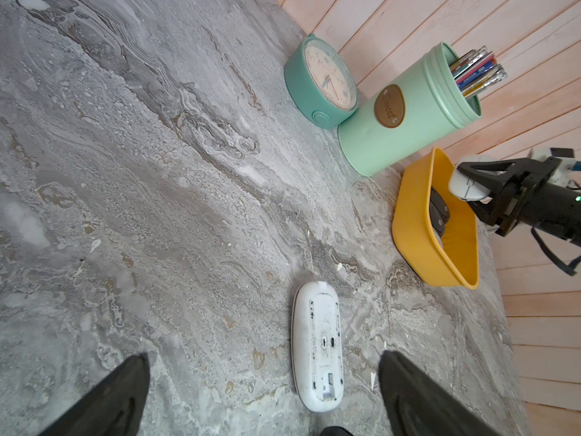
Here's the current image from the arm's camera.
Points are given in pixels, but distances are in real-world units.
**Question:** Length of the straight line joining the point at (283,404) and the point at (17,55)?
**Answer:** 342mm

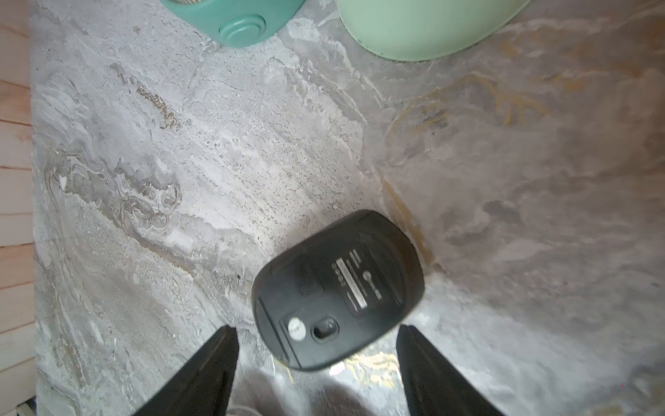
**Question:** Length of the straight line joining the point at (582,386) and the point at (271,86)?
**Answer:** 205mm

